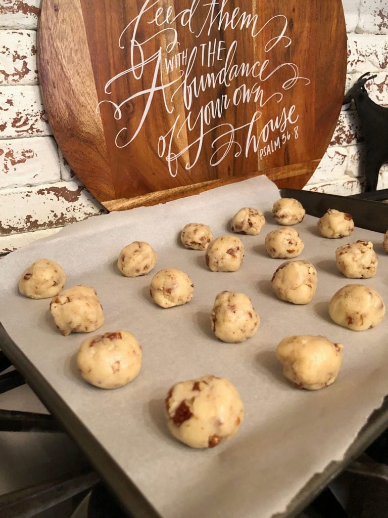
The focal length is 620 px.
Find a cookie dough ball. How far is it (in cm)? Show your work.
Location: (203, 411)
Edge pixels: (167, 417), (243, 404)
Size in the image = sqrt((243 - 167)**2 + (417 - 404)**2) = 77 px
Actual size ~ 3.6 cm
Depth = focal length * actual size / size in the image = 620 * 3.6 / 77 = 29.0 cm
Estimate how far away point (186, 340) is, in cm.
35.0
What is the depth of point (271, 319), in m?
0.364
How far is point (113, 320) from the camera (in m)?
0.369
